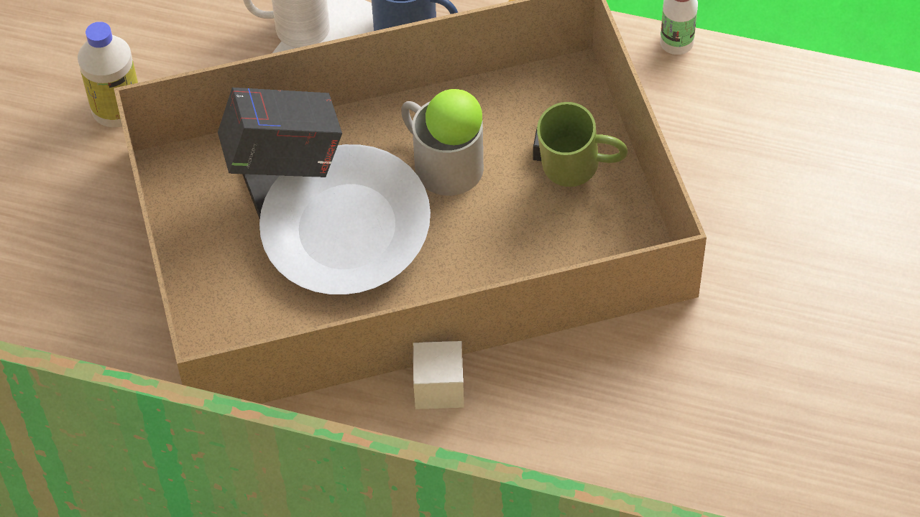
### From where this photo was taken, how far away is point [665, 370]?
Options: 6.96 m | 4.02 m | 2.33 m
2.33 m

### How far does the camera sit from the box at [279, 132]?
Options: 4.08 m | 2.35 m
2.35 m

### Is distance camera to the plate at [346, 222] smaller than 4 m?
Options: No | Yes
Yes

